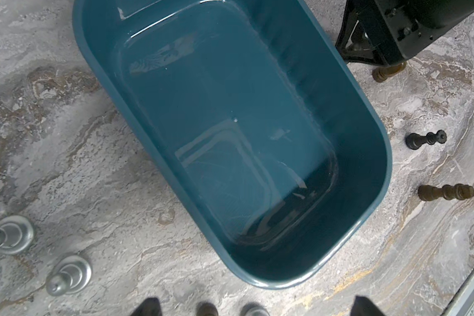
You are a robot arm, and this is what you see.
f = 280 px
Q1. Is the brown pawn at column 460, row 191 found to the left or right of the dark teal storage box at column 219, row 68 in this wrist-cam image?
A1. right

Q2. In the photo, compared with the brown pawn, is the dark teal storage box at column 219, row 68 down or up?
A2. up

